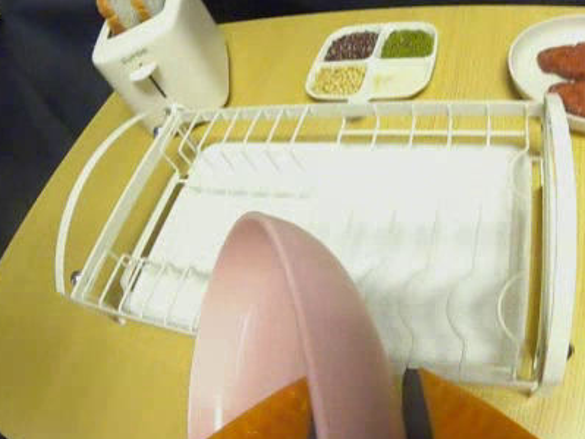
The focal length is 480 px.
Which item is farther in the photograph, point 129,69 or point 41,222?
point 41,222

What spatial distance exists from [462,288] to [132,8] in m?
0.534

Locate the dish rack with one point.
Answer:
(323, 223)

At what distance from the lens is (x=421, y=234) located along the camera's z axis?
0.406m

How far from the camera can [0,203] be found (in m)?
0.963

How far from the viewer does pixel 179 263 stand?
0.490 m

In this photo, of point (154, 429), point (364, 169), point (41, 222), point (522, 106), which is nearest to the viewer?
point (522, 106)

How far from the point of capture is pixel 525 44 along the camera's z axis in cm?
47.8

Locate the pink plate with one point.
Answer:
(285, 323)

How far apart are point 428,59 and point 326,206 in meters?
0.252

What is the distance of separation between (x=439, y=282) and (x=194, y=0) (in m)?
0.533

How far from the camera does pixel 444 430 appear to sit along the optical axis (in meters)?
0.104

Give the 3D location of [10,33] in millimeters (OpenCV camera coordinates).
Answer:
(-649, -442, 857)

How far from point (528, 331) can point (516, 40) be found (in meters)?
0.380

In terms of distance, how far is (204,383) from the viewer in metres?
0.248

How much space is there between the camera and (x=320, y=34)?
2.211ft

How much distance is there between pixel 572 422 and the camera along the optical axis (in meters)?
0.272

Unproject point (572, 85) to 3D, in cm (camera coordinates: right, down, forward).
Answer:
(29.3, -16.0, 42.6)
